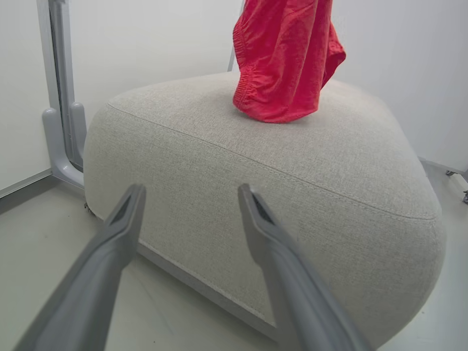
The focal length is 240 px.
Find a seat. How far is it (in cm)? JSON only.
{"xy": [306, 166], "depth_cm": 29.4}
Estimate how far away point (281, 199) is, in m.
0.29
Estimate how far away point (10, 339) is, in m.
0.38
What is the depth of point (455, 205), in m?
1.00
